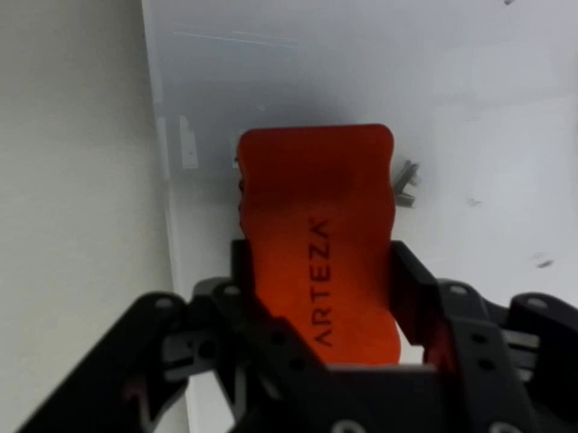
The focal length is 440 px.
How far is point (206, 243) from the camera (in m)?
0.196
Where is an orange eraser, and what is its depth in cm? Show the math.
Position in the image: (318, 180)
Edge pixels: (250, 249), (388, 244)
Size in the image = √((388 − 250)² + (249 − 244)²) = 138 px
Physical size ≈ 4.9 cm
Depth = focal length × physical size ÷ size in the image = 440 × 4.9 ÷ 138 = 15.6 cm
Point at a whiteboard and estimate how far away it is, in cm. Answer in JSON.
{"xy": [466, 67], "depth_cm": 19.0}
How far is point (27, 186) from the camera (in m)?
0.195
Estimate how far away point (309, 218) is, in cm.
15.4
